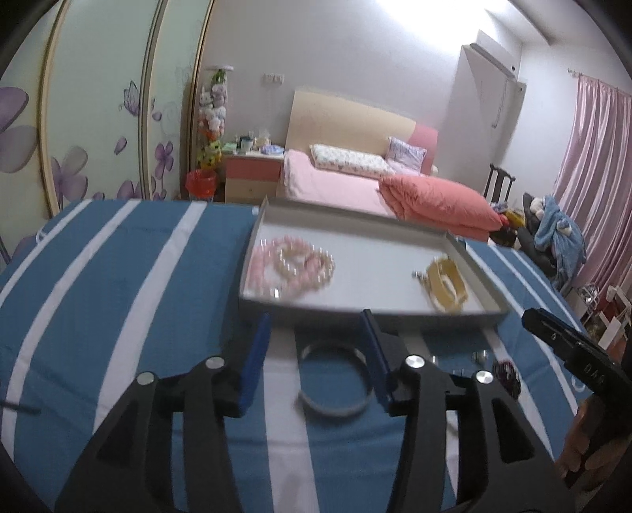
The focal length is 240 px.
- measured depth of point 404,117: 1.9 m.
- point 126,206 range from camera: 0.3 m.
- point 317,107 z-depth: 1.8 m.
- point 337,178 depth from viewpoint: 1.6 m.
